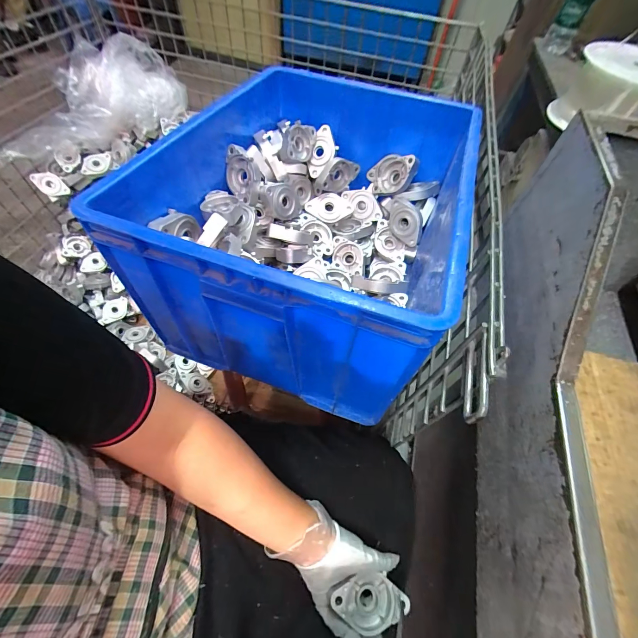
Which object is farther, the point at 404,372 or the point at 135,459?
the point at 404,372

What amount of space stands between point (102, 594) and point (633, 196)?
2.435 ft

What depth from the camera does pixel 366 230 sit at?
67.3 cm

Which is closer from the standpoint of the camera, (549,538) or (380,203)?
(549,538)

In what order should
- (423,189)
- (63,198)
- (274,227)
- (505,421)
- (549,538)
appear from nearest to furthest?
(549,538) → (505,421) → (274,227) → (423,189) → (63,198)

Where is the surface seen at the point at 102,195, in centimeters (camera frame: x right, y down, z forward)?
(-23.9, -13.7, 34.9)

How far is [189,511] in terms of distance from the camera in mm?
377

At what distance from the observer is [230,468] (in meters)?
0.35

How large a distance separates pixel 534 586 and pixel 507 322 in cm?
26.4

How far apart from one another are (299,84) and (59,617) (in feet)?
2.53

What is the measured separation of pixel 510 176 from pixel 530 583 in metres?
1.62

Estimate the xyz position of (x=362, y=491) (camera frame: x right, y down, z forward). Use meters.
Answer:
(0.060, 0.237, 0.434)

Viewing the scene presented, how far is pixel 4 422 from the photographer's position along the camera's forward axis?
6.80 inches

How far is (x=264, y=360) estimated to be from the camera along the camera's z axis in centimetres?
47.2

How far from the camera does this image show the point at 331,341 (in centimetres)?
36.1

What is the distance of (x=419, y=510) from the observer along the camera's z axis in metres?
0.75

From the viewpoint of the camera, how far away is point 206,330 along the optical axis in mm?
454

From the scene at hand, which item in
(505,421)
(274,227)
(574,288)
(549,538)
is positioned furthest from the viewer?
(274,227)

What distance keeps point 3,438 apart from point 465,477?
2.541ft

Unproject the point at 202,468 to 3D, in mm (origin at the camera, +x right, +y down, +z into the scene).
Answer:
(-122, 157, 332)

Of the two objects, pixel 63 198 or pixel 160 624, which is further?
pixel 63 198

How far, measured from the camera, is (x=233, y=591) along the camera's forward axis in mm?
367

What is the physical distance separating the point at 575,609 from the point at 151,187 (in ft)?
1.90
